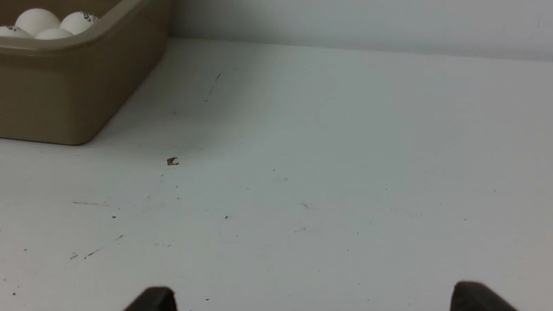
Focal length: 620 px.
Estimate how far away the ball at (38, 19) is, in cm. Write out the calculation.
Actual span ≈ 3.1 cm
Opposite edges: (19, 27), (54, 14)
Apparent span = √((54 − 19)² + (27 − 14)²) = 37 px
Depth = focal length × actual span ÷ apparent span = 620 × 3.1 ÷ 37 = 51.9 cm
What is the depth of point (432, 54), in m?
0.577
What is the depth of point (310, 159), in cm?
43.4
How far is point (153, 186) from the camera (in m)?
0.408
